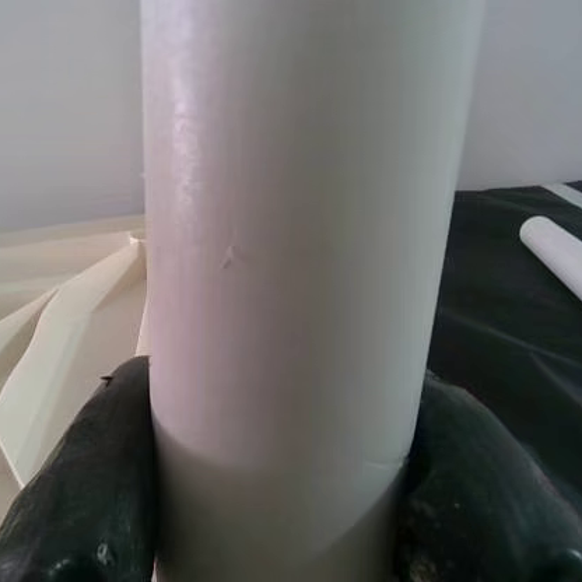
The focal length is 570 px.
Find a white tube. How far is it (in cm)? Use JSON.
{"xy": [305, 119], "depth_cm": 5.4}
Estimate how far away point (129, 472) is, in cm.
6.5
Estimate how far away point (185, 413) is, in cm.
6.6
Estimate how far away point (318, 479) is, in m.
0.063
